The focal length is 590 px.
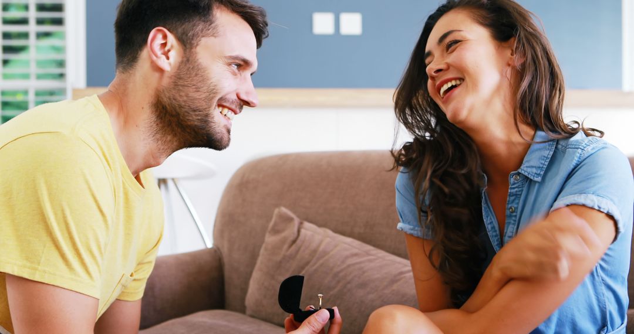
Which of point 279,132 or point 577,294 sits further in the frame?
point 279,132

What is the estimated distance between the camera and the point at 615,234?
111 centimetres

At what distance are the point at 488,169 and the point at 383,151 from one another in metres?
0.62

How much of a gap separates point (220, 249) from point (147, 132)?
37.4 inches

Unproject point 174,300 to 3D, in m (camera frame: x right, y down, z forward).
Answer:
(-0.48, 0.45, 1.97)

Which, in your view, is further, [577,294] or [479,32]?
[479,32]

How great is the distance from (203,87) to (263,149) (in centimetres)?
202

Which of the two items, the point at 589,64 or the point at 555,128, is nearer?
the point at 555,128

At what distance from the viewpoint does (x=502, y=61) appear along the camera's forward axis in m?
1.38

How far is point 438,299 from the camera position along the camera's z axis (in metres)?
1.39

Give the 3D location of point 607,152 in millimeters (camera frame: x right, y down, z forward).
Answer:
(587, -30, 1184)

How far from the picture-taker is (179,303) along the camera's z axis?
1978 mm

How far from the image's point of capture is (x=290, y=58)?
3.37 m

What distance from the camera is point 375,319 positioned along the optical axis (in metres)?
1.15

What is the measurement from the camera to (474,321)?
1.15 meters

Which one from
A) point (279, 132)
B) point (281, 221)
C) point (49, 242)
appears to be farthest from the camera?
point (279, 132)

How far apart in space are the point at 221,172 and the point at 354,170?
153cm

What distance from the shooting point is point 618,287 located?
3.88 feet

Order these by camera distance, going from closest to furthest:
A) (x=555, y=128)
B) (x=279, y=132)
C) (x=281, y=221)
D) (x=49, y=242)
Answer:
(x=49, y=242) < (x=555, y=128) < (x=281, y=221) < (x=279, y=132)

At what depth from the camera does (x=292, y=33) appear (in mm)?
3361

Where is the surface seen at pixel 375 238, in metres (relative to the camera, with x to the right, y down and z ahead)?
(0.19, 0.22, 1.84)

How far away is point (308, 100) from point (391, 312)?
88.8 inches

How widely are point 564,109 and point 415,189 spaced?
2.28 metres
